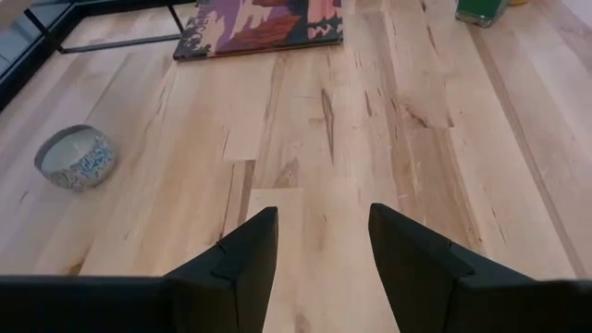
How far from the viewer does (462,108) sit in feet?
0.898

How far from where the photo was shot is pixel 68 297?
0.036 meters

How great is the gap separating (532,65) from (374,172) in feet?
0.662

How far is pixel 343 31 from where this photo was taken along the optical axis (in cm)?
36.9

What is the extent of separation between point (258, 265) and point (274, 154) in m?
0.202

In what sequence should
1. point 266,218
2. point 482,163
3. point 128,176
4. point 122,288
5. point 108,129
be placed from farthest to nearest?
point 108,129 → point 128,176 → point 482,163 → point 266,218 → point 122,288

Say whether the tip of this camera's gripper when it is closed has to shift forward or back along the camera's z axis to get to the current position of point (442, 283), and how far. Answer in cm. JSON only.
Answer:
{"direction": "back", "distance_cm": 4.8}

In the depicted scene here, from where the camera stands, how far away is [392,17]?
371 millimetres

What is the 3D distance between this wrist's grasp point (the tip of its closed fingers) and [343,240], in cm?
11.8

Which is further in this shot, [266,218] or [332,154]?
[332,154]

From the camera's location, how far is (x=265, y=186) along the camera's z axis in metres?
0.257

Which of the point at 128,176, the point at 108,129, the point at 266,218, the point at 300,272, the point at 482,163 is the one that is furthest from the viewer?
the point at 108,129

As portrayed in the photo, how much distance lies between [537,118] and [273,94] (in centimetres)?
24.5

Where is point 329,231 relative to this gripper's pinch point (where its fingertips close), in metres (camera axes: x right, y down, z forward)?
(0.013, 0.028, 0.116)

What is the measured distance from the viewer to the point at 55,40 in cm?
45.2

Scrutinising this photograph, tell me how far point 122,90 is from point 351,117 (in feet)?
0.936

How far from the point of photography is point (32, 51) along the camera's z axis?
436 mm

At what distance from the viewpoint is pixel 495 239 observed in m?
0.204

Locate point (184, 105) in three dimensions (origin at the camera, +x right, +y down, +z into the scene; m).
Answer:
(-0.127, -0.071, 0.334)

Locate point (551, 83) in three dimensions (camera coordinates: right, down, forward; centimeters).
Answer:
(23.4, -7.9, 27.4)

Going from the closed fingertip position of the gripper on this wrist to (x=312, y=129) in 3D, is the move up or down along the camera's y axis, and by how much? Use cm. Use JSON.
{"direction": "up", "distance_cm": 5.8}

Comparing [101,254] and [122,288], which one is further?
[101,254]

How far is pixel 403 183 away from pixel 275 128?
5.15 inches

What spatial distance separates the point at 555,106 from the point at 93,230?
0.416 meters

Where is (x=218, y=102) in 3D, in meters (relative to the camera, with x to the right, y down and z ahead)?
(-0.087, -0.074, 0.329)

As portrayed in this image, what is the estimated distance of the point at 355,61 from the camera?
1.093 ft

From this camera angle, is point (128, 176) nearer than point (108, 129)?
Yes
